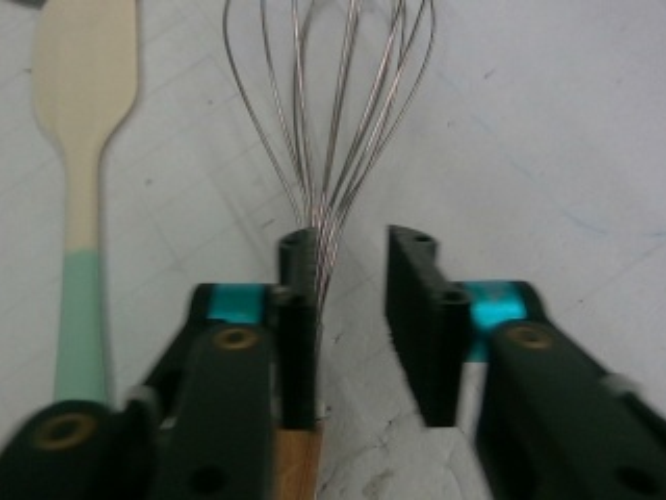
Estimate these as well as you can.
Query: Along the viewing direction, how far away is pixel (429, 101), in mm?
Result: 148
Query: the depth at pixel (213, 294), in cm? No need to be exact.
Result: 8
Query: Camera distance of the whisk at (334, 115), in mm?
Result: 149
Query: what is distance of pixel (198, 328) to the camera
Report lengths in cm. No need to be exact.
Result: 8
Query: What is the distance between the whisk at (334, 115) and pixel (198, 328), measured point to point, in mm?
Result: 95
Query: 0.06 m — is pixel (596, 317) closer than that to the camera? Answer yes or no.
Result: no
